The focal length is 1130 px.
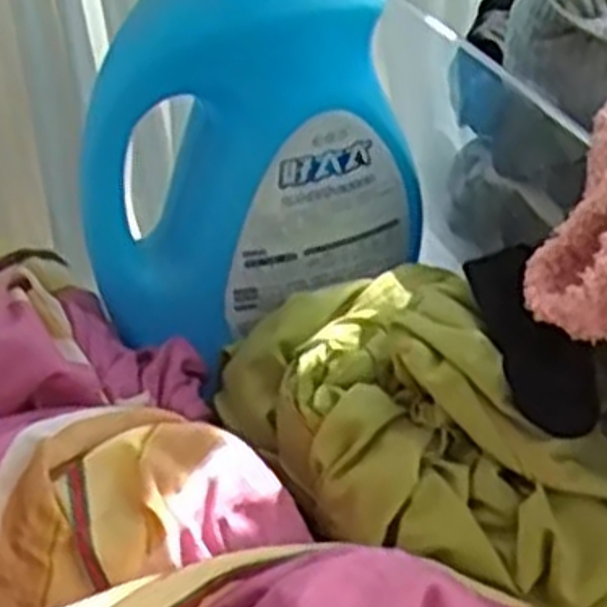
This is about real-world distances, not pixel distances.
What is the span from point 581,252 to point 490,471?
0.380 ft

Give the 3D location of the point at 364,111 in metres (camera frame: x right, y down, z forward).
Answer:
(0.031, -0.098, 0.573)

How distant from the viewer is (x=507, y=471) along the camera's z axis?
1.536 feet

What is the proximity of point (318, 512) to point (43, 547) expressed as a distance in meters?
0.129

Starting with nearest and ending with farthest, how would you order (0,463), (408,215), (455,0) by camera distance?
(0,463)
(408,215)
(455,0)

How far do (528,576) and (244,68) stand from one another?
26.2cm

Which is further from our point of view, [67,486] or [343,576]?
[67,486]

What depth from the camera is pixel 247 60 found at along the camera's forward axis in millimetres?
530

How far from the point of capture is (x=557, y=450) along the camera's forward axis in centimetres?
46.4

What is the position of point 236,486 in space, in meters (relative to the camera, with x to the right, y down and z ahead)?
(-0.028, 0.075, 0.467)

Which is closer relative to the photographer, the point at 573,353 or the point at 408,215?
the point at 573,353

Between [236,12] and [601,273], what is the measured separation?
0.228 meters

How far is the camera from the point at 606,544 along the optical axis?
45.5cm

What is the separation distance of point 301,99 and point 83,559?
0.796 ft

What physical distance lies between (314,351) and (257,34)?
15.1 cm

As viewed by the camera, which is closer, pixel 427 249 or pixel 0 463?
pixel 0 463

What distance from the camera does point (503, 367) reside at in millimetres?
452

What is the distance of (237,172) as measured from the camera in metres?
0.554

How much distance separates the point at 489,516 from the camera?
1.528 ft

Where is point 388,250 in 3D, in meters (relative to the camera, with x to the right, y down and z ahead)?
(0.046, -0.028, 0.605)

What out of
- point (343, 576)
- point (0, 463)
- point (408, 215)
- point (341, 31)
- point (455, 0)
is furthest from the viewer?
point (455, 0)

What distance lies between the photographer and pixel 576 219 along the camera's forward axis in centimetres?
40.0

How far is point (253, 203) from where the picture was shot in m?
0.551
